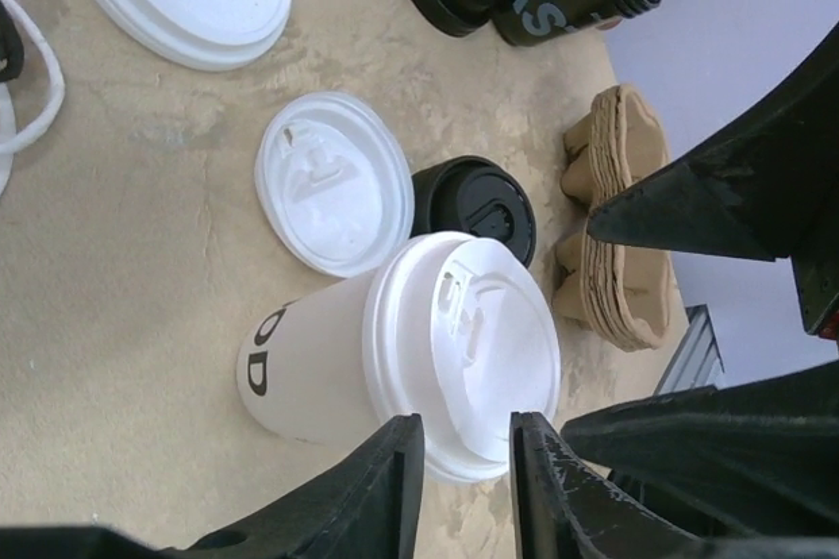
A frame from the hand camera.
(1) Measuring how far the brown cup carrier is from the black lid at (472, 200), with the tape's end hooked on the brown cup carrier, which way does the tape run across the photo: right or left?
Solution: left
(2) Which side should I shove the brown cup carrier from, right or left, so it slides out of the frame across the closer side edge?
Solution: left
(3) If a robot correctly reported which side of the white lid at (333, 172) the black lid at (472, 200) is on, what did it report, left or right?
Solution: right
